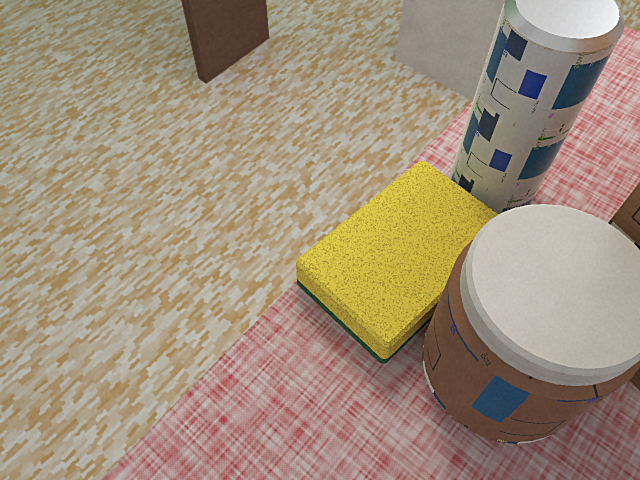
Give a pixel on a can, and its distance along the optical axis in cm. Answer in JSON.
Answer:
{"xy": [532, 94], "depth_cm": 26.3}

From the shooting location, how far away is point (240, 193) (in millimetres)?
1492

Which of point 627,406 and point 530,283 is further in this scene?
point 627,406

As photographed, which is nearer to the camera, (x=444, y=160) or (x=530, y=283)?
(x=530, y=283)

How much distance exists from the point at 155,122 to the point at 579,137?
1426 mm

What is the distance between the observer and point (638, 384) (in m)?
0.291

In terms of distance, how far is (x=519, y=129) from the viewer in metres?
0.282

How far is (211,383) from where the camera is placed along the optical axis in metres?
0.294

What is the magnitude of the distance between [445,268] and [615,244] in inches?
3.59

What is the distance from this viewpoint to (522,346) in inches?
8.06

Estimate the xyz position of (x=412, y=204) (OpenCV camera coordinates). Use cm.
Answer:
(5.3, -2.0, 32.5)

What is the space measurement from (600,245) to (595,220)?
12 mm

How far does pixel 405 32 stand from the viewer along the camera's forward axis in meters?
1.681

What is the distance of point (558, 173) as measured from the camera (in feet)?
1.220

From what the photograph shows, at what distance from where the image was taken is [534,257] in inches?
8.86

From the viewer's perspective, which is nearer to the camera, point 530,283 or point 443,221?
point 530,283

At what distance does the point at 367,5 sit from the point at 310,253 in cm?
182.6

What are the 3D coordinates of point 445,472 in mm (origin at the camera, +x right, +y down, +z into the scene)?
(60, 112, 271)
